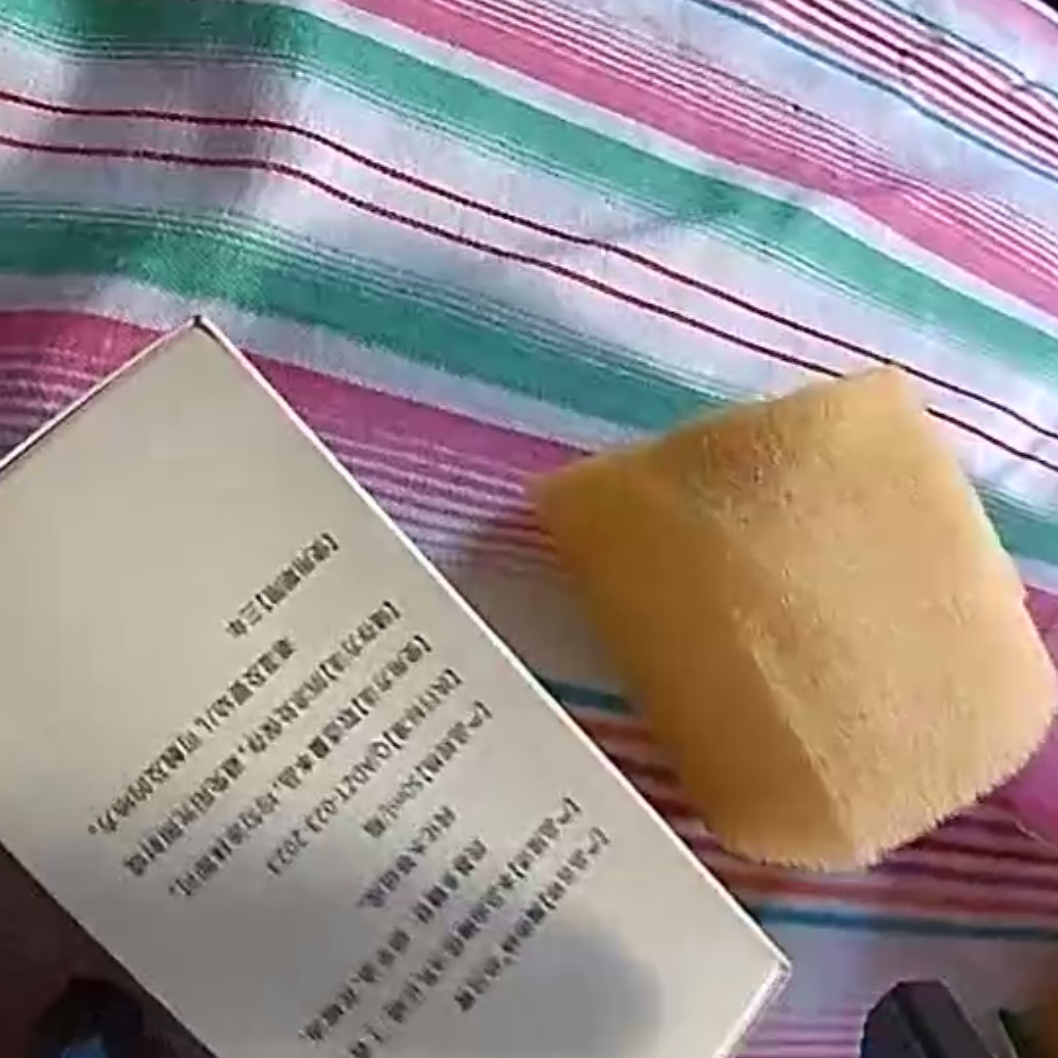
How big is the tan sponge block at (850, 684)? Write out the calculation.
Real size ~ 6.7 cm
Edge pixels: (709, 416), (927, 830)
Apparent size = sqrt((927 - 709)**2 + (830 - 416)**2) = 468 px
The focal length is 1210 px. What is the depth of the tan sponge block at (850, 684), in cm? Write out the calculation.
Distance from the camera = focal length * real size / apparent size = 1210 * 6.7 / 468 = 17.3 cm
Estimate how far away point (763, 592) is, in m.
0.158
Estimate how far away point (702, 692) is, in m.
0.164
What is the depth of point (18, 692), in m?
0.100
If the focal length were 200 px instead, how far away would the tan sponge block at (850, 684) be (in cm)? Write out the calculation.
Distance from the camera = focal length * real size / apparent size = 200 * 6.7 / 468 = 2.9 cm
